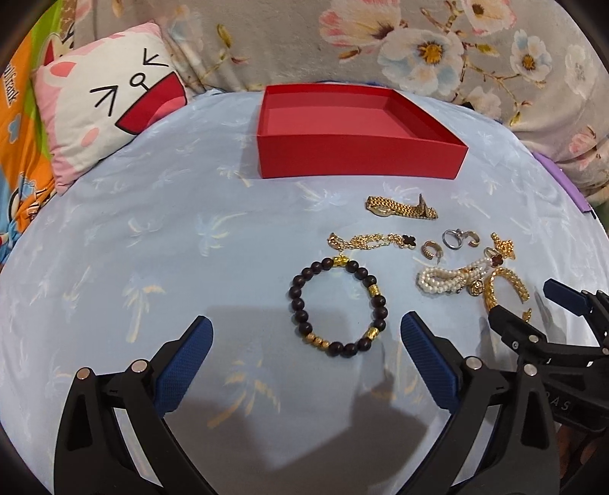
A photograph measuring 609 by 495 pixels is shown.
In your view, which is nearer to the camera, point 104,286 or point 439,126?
point 104,286

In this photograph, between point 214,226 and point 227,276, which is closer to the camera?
point 227,276

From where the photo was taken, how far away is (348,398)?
0.105 metres

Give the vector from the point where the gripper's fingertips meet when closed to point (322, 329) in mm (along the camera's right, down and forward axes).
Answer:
(11, 13, 1)

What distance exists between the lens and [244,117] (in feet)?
1.164

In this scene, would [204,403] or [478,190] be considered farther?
[478,190]

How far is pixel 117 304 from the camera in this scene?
0.133m

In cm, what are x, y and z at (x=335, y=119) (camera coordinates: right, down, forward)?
(5.1, -20.9, 34.1)

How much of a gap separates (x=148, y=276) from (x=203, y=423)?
114mm

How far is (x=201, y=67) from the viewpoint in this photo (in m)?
0.417

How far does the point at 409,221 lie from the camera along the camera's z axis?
194mm

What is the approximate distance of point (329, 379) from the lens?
0.370 feet

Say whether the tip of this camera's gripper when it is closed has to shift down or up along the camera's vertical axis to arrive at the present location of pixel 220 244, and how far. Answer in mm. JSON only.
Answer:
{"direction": "up", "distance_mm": 37}

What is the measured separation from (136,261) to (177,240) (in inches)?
1.64

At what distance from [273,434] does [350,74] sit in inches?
24.98

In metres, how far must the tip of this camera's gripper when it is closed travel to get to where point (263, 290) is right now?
0.032

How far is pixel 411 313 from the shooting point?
10.4 centimetres

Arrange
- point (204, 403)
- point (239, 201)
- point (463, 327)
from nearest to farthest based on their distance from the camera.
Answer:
point (204, 403) < point (463, 327) < point (239, 201)

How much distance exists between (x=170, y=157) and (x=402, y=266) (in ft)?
1.055

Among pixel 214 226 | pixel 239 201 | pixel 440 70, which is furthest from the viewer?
pixel 440 70

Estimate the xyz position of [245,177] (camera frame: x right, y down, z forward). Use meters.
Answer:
(-0.062, -0.073, 0.232)

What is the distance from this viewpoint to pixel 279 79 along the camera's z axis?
0.464 metres

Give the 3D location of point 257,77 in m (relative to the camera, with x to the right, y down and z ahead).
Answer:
(-0.114, -0.414, 0.453)

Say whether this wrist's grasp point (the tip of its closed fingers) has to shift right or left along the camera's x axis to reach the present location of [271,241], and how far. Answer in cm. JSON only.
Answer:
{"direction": "left", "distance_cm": 2.4}

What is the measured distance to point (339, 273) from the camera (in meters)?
0.158

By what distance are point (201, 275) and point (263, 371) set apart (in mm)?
80

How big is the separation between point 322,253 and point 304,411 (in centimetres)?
10.6
